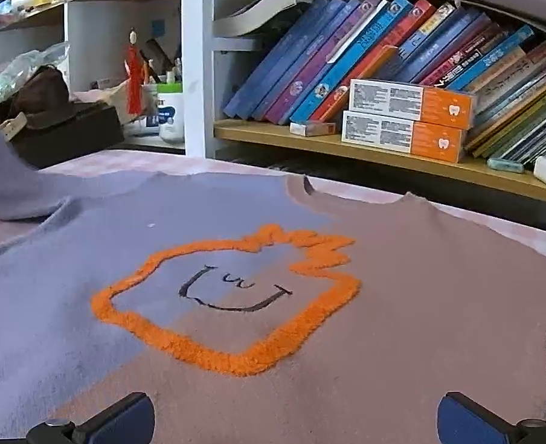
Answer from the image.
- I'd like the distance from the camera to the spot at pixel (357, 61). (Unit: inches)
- 21.8 inches from the camera.
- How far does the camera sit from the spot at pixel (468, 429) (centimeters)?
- I'd estimate 9.4 centimeters.
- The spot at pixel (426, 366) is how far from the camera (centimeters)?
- It's 20.0 centimeters away.
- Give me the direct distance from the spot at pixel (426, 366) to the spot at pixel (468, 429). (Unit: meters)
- approx 0.111 meters
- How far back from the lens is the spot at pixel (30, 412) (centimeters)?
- It's about 16.3 centimeters away.
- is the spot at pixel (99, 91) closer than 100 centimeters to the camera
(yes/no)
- Yes
